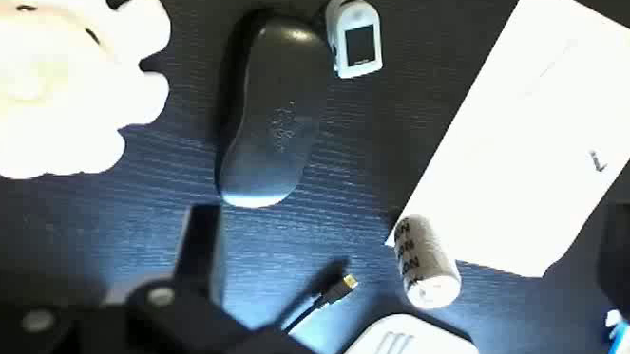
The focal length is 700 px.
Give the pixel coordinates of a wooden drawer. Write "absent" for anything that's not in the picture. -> absent
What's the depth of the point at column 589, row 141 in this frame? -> approximately 0.728 m
